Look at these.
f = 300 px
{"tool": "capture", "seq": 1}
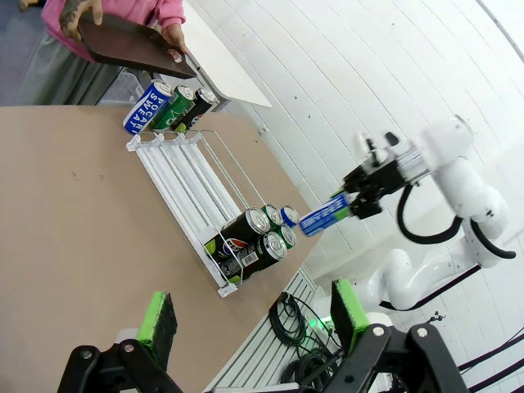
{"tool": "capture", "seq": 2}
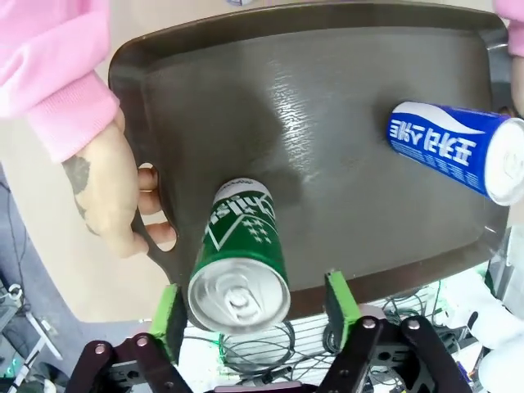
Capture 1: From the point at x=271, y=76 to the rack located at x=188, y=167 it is 1.69 m.
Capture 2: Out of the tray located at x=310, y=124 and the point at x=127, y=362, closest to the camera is the point at x=127, y=362.
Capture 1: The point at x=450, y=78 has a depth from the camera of 1.62 m.
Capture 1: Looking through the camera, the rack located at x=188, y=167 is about 0.70 m away.
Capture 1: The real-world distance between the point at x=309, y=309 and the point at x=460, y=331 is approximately 1.76 m.
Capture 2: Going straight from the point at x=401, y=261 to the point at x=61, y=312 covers 2.20 m.
